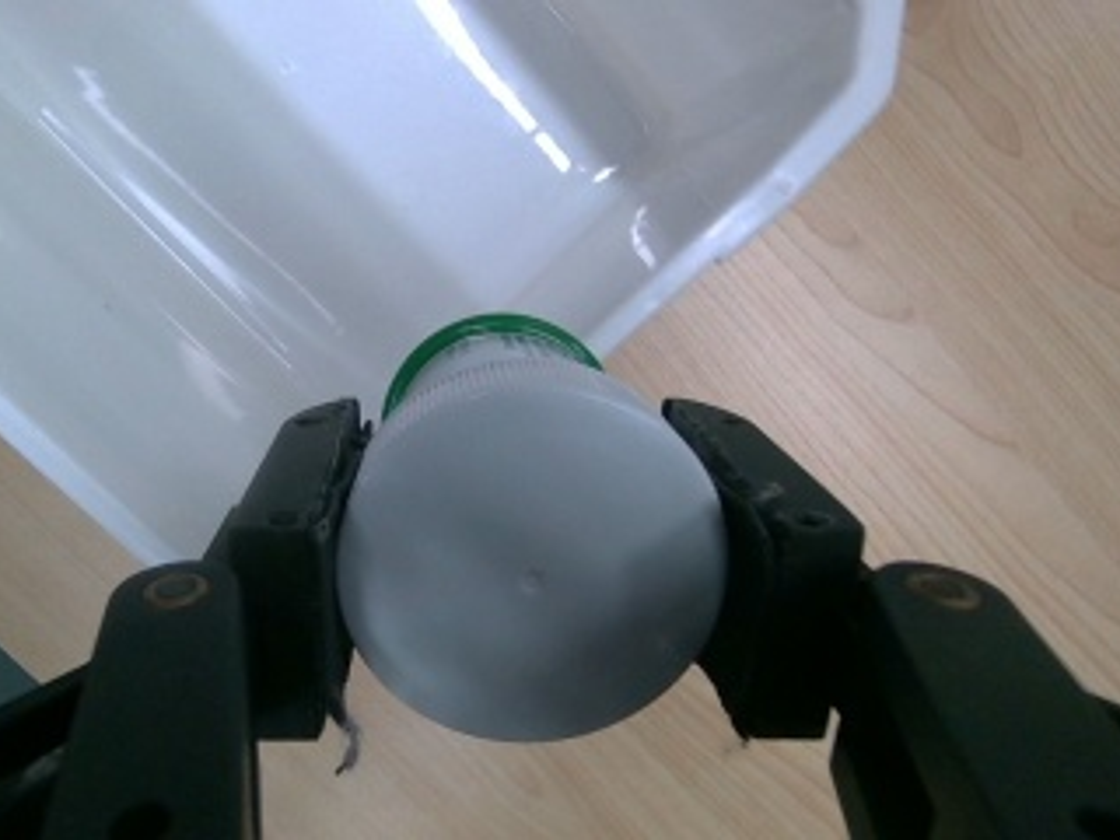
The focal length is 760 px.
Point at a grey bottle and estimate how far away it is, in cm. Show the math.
Pixel: (533, 561)
Edge pixels: (385, 686), (658, 414)
Apparent size = sqrt((658 - 385)**2 + (686 - 414)**2) = 385 px
Real size ~ 4.1 cm
Distance = focal length * real size / apparent size = 760 * 4.1 / 385 = 8.1 cm
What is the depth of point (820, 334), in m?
0.269
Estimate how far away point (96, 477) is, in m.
0.159
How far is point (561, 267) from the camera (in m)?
0.261
